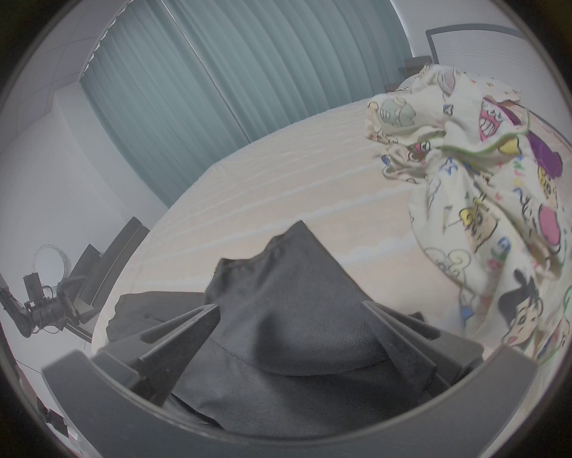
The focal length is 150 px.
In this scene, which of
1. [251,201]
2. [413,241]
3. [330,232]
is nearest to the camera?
[413,241]

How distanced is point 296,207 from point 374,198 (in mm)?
111

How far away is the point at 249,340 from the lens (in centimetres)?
11.3

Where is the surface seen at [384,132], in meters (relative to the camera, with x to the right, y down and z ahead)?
(0.134, -0.132, 0.168)

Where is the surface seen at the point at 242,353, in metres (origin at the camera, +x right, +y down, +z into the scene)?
(-0.038, 0.106, 0.108)

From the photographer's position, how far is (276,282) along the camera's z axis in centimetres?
14.4

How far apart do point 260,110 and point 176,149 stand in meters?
1.090

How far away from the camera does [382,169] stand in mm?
190

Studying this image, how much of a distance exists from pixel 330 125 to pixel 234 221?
51.8cm

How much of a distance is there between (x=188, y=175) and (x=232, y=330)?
209.2cm

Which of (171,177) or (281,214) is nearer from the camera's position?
(281,214)

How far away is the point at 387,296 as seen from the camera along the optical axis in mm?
100

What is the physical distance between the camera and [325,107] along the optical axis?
1085 mm

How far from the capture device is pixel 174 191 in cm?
187.1

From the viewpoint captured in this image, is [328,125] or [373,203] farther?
[328,125]

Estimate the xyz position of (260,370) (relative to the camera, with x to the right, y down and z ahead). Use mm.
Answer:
(-20, 109, 93)

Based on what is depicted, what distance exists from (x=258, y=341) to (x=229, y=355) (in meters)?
0.034

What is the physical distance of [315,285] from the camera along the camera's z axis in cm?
12.4

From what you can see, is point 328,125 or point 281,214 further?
point 328,125

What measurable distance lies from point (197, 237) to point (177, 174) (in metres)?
1.944

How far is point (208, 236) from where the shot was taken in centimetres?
29.5

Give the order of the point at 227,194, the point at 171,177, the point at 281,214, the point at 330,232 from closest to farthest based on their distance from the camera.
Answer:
the point at 330,232 < the point at 281,214 < the point at 227,194 < the point at 171,177

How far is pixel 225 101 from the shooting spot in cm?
107.7
